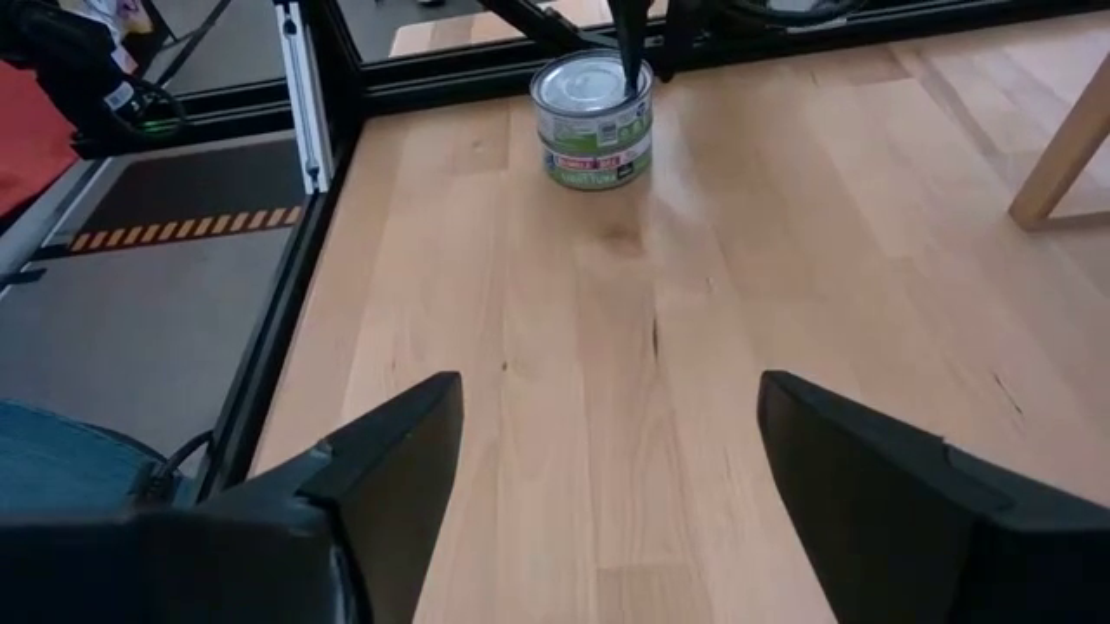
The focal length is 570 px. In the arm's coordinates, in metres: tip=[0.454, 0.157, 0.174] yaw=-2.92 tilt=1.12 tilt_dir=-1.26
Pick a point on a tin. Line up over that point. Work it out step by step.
Tin: at (594, 122)
Spot straight below the gripper: below the picture
Offset right in the picture ≈ 0.002 m
Offset up in the picture ≈ 0.293 m
Picture right, in the arm's axes = (cos(yaw), sin(yaw)) = (cos(-2.92), sin(-2.92)) = (-0.976, -0.220)
Picture up, in the arm's axes = (-sin(yaw), cos(yaw)) = (0.220, -0.976)
Move = offset right × picture right + offset up × picture up = 0.002 × (-0.976, -0.220) + 0.293 × (0.220, -0.976) = (0.063, -0.286) m
Goal = tip + move = (0.454, 0.157) + (0.063, -0.286) = (0.517, -0.129) m
Length of the move = √(0.063² + (-0.286)²) = 0.293 m
Lined up before the move (within 0.02 m)? 0.293 ≥ 0.02, so no
